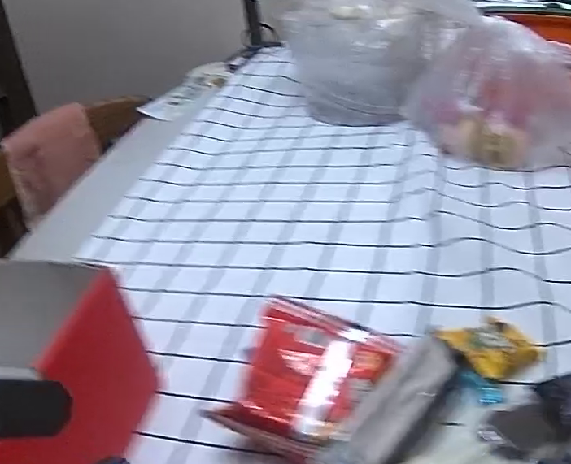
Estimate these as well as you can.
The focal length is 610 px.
### What's the distance from my viewpoint to pixel (x=232, y=33)? Reply in plain English.
Estimated at 45.3 inches.

### Report the depth difference of pixel (x=492, y=98) with respect to the red packet near (x=314, y=386). Reply in plain English.
I'd say 9.4 inches.

### From the camera's point of view, is pixel (x=314, y=238) or the red box near (x=78, y=370) farther away? Reply in plain English.
Pixel (x=314, y=238) is the more distant one.

### Pixel (x=278, y=78) or pixel (x=367, y=179), farther from camera? Reply in plain English.
Pixel (x=278, y=78) lies farther out.

### Say whether pixel (x=148, y=199) sits closer to the lens than pixel (x=13, y=91) does.
yes

